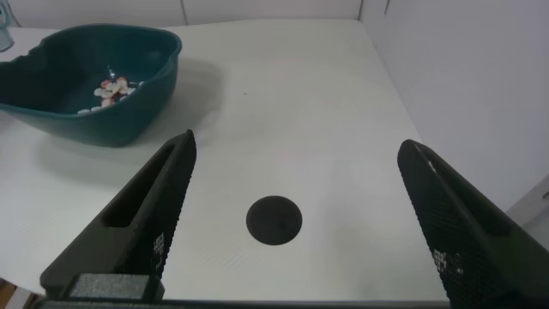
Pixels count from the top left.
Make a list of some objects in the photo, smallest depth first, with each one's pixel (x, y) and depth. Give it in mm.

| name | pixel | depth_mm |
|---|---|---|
| black round disc | [274, 221] | 297 |
| dark teal plastic bowl | [44, 88] | 396 |

